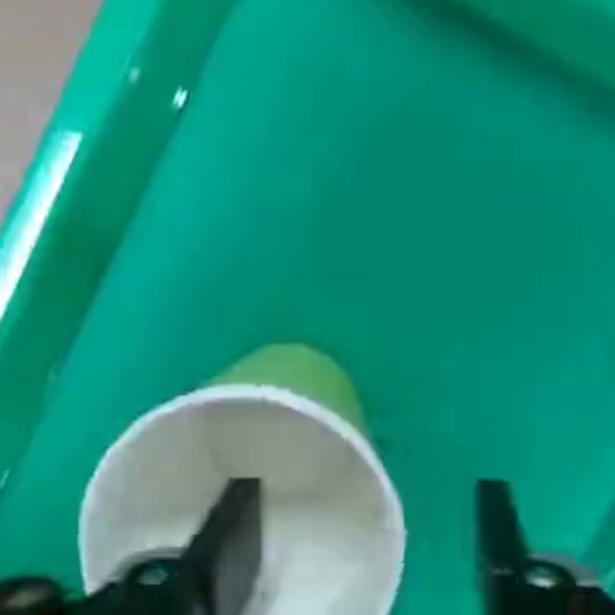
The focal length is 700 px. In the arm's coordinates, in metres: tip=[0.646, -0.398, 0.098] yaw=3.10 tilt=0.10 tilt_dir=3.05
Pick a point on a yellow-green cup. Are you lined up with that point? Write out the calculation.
Yellow-green cup: pixel (308, 465)
Going straight down, the gripper lands at: (369, 501)
Error right in the image ≈ -0.018 m
Error up in the image ≈ -0.012 m (measured parallel to the ground, though from here the point appears above the landing spot)
Image right, in the arm's axes = (cos(yaw), sin(yaw)) = (cos(3.10), sin(3.10)) = (-0.999, 0.042)
Image up, in the arm's axes = (-sin(yaw), cos(yaw)) = (-0.042, -0.999)
Move = error right × image right + error up × image up = -0.018 × (-0.999, 0.042) + (-0.012) × (-0.042, -0.999) = (0.018, 0.011) m
Goal = tip + move = (0.646, -0.398) + (0.018, 0.011) = (0.664, -0.387) m
Distance to move = √(0.018² + 0.011²) = 0.021 m
Lined up (within 0.02 m)? 0.021 ≥ 0.02, so no
